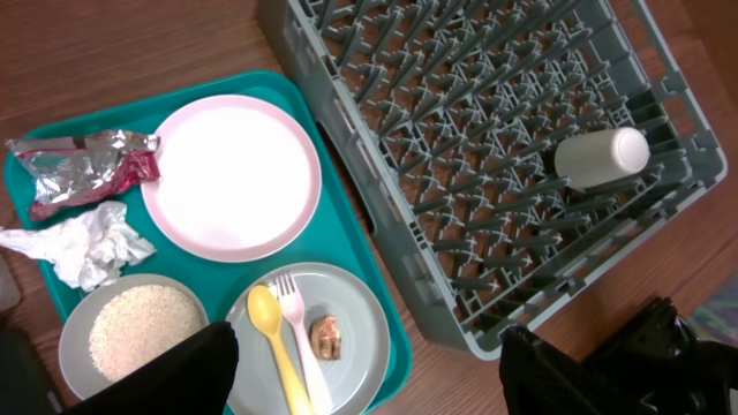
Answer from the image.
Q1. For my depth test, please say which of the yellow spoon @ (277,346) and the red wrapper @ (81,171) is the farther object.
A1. yellow spoon

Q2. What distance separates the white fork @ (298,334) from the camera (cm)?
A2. 40.8

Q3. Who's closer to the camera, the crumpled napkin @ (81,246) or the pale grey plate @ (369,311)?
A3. crumpled napkin

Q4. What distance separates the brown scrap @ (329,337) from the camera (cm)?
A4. 41.2

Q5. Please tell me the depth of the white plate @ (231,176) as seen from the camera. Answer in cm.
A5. 42.1

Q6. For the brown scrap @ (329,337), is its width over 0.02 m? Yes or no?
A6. Yes.

